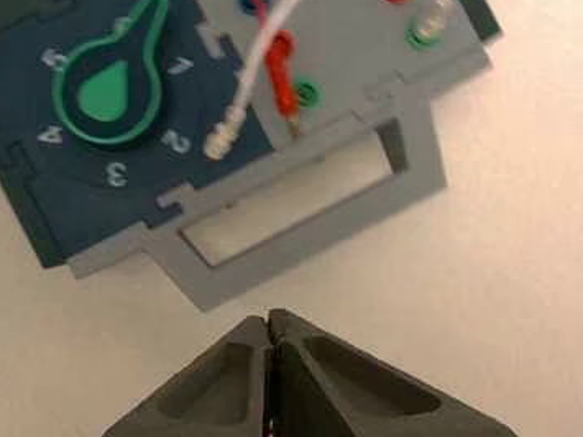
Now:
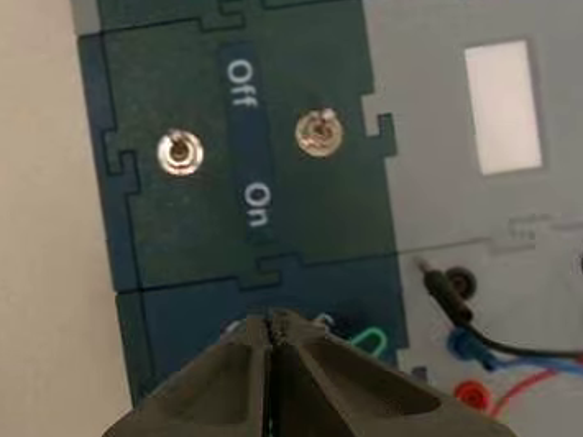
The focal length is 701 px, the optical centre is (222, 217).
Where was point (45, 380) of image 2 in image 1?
out of view
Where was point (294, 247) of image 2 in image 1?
out of view
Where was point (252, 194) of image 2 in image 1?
out of view
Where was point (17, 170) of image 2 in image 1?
out of view
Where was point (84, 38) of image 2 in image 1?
out of view
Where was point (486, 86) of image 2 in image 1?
out of view
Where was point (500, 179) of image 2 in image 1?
out of view
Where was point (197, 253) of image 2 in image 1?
out of view
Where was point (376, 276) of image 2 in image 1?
out of view
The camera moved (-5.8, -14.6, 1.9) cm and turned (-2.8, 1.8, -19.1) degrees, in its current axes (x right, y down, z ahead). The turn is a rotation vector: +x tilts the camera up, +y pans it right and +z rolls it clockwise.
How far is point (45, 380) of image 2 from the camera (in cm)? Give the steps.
Same point in image 1: out of view, so can't triangulate
Depth: about 35.7 cm
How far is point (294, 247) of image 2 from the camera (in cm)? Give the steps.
Same point in image 1: out of view, so can't triangulate
Depth: about 26.9 cm
